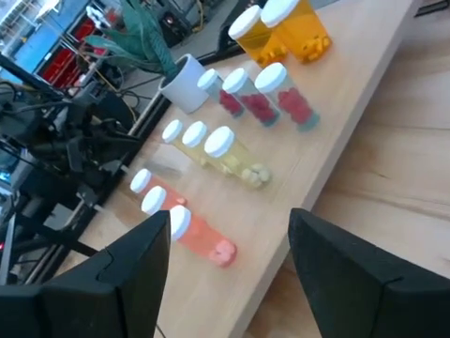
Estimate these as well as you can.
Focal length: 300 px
I need the round white cap near [154, 200] lined up with the gripper without moving the gripper. Should I move it left or right, as it appears in the image?
Right
Is the Euclidean distance from the gripper fingertips to the small bottle near [195, 235] greater than 10 inches?
No
